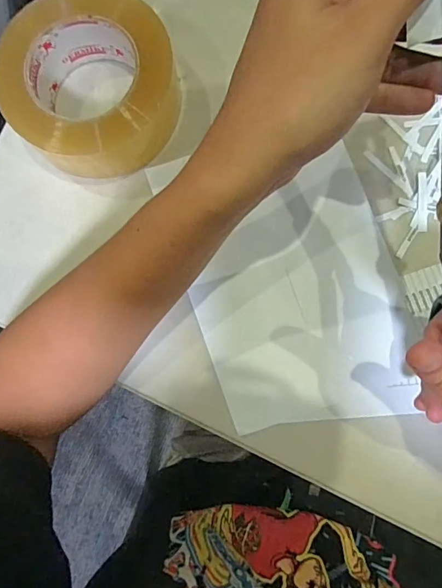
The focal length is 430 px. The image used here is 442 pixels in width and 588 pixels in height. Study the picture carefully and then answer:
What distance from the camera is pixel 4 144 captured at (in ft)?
1.135

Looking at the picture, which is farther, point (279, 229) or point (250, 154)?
point (279, 229)

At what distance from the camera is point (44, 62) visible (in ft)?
1.051

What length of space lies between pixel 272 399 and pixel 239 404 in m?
0.025

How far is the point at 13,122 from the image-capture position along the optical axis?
29.8cm

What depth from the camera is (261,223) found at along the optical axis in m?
0.330

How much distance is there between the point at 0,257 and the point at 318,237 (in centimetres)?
25.1

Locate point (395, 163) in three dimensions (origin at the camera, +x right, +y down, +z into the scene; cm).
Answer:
(13.3, -9.9, 33.3)

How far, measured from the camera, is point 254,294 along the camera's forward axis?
0.326 meters

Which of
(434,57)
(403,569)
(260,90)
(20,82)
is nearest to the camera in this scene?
(260,90)

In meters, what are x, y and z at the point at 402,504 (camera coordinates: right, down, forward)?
(0.128, 0.149, 0.309)

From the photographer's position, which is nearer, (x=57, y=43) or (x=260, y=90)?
(x=260, y=90)

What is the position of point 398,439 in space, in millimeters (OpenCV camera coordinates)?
(126, 104, 312)

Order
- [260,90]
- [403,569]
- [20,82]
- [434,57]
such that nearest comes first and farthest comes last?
[260,90] < [434,57] < [20,82] < [403,569]

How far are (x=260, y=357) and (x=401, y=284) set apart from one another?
0.384 feet

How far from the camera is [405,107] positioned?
0.216 meters

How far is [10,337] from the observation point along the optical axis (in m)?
0.261

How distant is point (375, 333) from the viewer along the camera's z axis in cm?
31.9

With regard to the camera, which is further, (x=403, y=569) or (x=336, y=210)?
(x=403, y=569)

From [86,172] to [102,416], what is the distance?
33.50 inches

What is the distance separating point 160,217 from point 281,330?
5.96 inches

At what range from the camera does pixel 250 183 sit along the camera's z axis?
0.191 m

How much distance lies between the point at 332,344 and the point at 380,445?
79 millimetres
